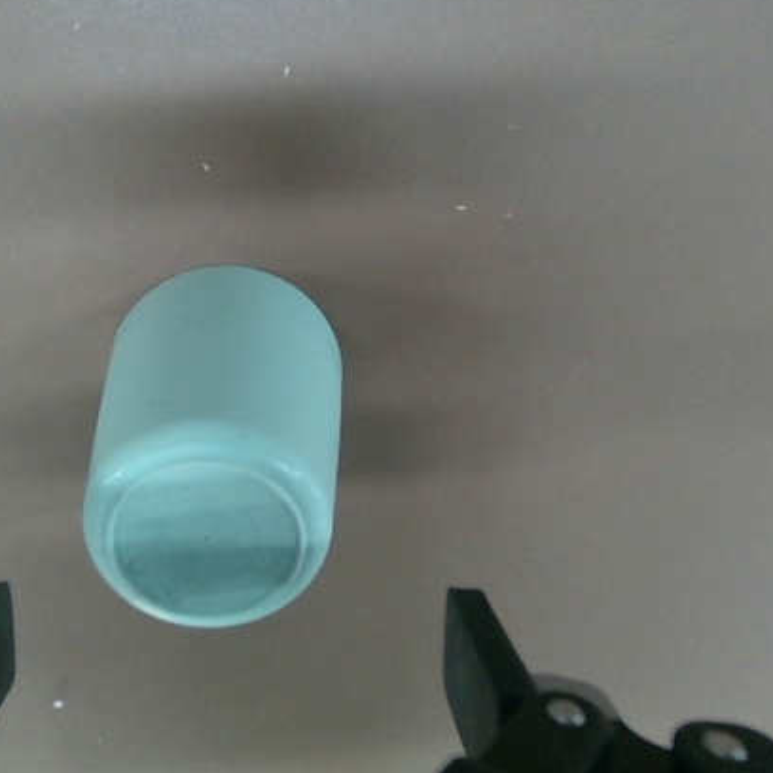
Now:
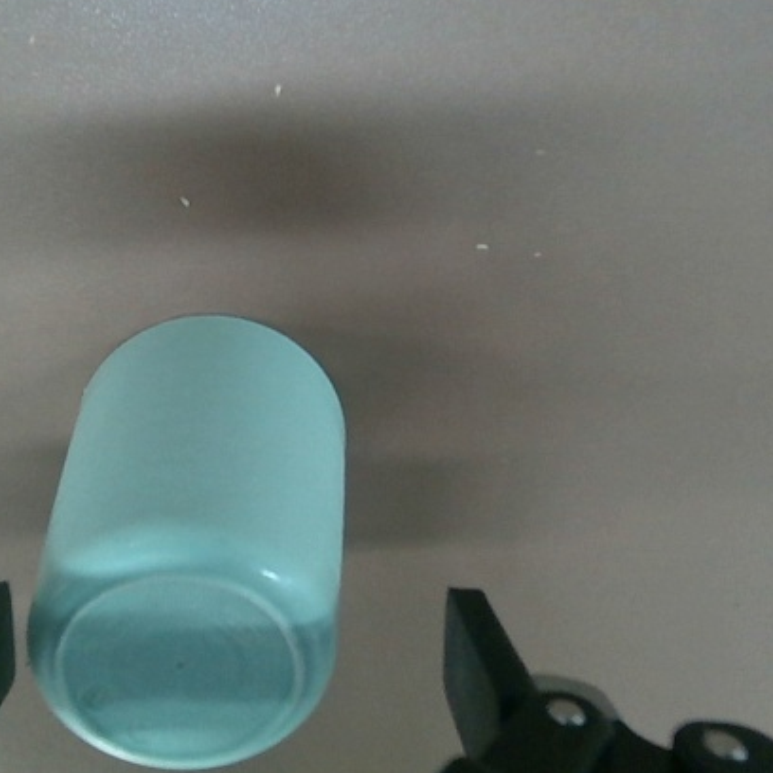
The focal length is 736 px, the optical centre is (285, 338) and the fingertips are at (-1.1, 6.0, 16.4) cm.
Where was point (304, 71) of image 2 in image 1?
[309, 55]
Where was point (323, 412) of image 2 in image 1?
[322, 349]
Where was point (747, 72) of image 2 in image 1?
[690, 58]
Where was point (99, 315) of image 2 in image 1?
[130, 265]
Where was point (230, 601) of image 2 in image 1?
[247, 484]
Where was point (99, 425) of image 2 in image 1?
[132, 355]
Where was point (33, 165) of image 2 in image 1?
[75, 135]
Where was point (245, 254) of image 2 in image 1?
[257, 213]
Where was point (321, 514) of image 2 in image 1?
[320, 427]
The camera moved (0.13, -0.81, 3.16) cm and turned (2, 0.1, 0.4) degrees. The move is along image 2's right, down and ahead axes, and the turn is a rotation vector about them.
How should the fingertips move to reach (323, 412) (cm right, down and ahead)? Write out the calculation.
Same point in image 1: (322, 349)
Lens distortion: small
Without the rotation = (322, 349) rotated by (-2, -0.1, -0.4) degrees = (321, 374)
Disparity in y = 374 − 412 = -38 px
Pixels from centre = 374 − 338 = 36 px
Depth = (focal length × move down − pixels from centre × move ahead) ÷ disparity = (736 × (-0.81) − 36 × 3.16) ÷ (-38) = (-596.16 − 113.76) ÷ (-38) = -709.92 ÷ (-38) = 18.7 cm
Right of the camera = (x − centre x) × depth ÷ focal length = (323 − 285) × 18.7 ÷ 736 = 1.0 cm
Down from the camera = (y − centre y) × depth ÷ focal length = (412 − 338) × 18.7 ÷ 736 = 1.9 cm
From the fingertips = (right, down, depth) − fingertips = (1.0, 1.9, 18.7) − (-1.1, 6.0, 16.4) = (2.1, -4.1, 2.3) cm
Would closing now pinch that exact spot? no
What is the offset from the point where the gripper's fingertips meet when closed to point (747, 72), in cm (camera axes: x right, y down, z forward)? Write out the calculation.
Same point in image 1: (690, 58)
Lens distortion: small
Without the rotation = (690, 58) rotated by (-2, -0.1, -0.4) degrees = (681, 85)
Disparity in x = 681 − 747 = -66 px
Pixels from centre = 681 − 285 = 396 px
Depth = (focal length × move right − pixels from centre × move ahead) ÷ disparity = (736 × 0.13 − 396 × 3.16) ÷ (-66) = (95.68 − 1251.36) ÷ (-66) = -1155.68 ÷ (-66) = 17.5 cm
Right of the camera ≈ 11.2 cm
Down from the camera ≈ -6.4 cm
From the fingertips = (right, down, depth) − fingertips = (11.2, -6.4, 17.5) − (-1.1, 6.0, 16.4) = (12.3, -12.4, 1.1) cm
Would closing now pinch that exact spot? no
